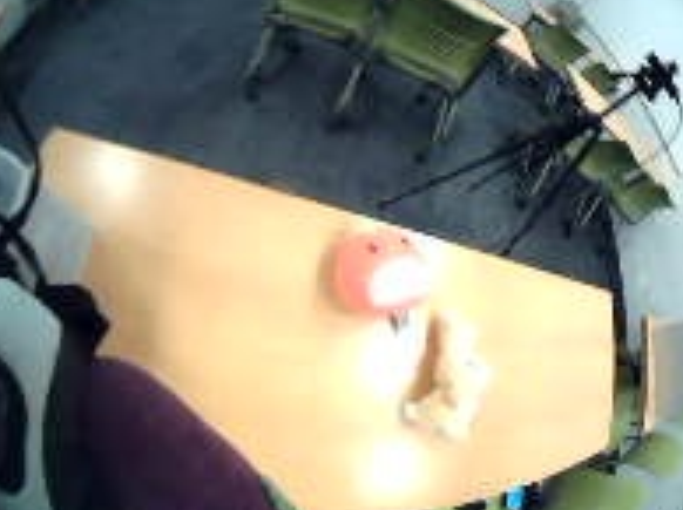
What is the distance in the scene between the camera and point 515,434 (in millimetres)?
358

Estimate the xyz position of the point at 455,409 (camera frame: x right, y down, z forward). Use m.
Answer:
(0.140, 0.199, 0.285)

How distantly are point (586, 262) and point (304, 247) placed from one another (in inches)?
87.90

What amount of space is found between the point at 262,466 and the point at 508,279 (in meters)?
0.52

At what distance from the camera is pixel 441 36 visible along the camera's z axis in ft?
2.74

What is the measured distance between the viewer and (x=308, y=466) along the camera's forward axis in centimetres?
29.6

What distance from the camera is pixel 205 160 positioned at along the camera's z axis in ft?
3.84

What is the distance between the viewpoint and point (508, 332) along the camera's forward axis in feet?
1.37

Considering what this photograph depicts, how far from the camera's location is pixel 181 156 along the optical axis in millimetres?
1152

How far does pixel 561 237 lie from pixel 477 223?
0.83 m

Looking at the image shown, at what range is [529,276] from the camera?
0.47 meters

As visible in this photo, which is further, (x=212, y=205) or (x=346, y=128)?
(x=346, y=128)

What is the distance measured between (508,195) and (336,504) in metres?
1.82

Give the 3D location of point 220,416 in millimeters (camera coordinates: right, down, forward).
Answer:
(-163, 205, 296)

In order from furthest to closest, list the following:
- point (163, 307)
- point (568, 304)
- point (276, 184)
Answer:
point (276, 184), point (568, 304), point (163, 307)

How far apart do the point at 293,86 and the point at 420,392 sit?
5.414 ft

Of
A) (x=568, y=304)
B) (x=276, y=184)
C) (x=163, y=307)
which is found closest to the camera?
(x=163, y=307)

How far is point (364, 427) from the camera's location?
32.6cm

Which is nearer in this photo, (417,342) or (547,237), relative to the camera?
(417,342)

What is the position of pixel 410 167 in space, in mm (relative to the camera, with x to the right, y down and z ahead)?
(367, -490, 1393)

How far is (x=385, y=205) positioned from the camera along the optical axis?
1280 mm

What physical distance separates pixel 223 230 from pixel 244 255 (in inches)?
1.91

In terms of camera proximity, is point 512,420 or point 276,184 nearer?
point 512,420
